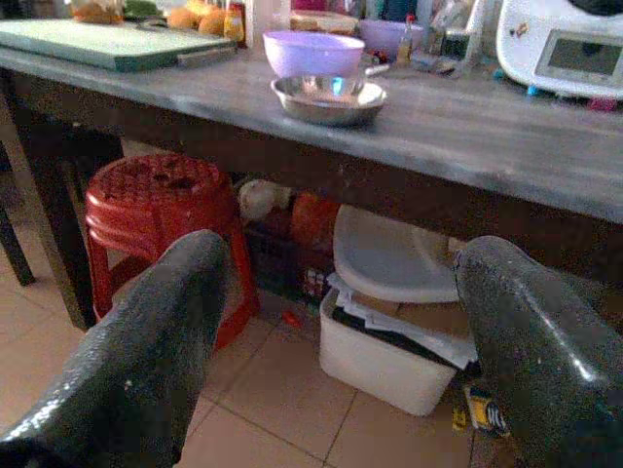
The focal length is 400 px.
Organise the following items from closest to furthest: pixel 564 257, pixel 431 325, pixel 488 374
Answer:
pixel 488 374 → pixel 564 257 → pixel 431 325

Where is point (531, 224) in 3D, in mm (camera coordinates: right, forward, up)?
(211, 374, 4)

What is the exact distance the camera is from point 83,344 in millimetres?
60

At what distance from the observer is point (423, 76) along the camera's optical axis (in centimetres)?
69.0

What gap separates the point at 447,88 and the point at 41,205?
0.783m

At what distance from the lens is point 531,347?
0.069m

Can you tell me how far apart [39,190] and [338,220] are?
0.635m

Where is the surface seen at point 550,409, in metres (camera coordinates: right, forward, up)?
(0.039, 0.064, -0.030)

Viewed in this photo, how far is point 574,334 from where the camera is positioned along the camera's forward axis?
0.063 meters

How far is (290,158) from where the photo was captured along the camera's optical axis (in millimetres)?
458

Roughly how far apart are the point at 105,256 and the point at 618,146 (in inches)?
34.56

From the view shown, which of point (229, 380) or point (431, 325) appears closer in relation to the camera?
point (431, 325)

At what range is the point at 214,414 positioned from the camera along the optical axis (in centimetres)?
85.4

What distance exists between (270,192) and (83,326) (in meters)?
0.572

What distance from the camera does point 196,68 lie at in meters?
0.599

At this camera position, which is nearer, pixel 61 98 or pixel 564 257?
pixel 564 257

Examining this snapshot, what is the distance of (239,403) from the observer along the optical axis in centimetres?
87.7

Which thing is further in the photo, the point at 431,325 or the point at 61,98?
the point at 431,325

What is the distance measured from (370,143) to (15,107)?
63.7 centimetres

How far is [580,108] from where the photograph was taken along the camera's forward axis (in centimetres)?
59.3

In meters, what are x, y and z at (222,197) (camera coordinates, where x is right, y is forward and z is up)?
(-0.178, 0.792, 0.063)

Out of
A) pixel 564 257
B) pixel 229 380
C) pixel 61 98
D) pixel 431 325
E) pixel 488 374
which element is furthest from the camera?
pixel 229 380

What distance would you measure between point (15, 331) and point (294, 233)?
0.729m
